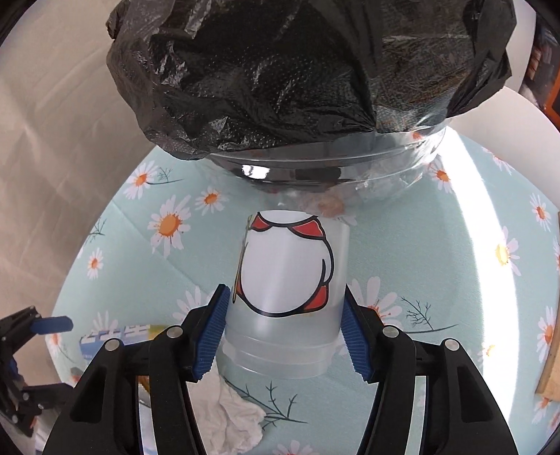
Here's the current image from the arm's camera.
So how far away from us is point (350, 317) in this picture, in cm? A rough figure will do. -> Approximately 9 centimetres.
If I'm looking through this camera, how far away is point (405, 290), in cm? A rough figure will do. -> Roughly 15 centimetres from the viewpoint.
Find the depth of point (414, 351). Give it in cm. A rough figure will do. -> That's 6 centimetres.
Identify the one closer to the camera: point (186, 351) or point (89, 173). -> That's point (186, 351).
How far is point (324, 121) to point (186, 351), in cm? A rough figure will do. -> I get 9 centimetres.
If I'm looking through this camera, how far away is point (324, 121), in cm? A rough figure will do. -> I'd estimate 7 centimetres.
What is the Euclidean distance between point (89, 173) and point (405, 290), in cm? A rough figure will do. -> Just about 58 centimetres.
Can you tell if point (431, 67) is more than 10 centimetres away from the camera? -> No.
